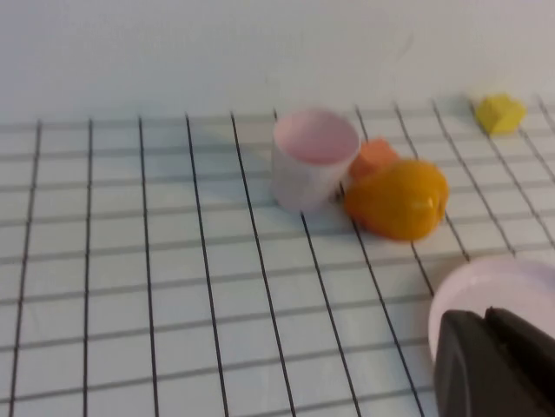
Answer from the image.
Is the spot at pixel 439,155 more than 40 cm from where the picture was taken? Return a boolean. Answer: true
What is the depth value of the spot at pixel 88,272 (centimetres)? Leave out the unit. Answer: 44.5
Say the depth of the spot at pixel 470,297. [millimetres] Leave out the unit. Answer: 446
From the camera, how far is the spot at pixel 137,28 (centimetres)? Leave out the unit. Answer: 47.4
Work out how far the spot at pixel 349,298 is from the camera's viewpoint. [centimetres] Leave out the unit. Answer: 45.0
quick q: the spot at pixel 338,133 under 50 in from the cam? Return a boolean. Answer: true
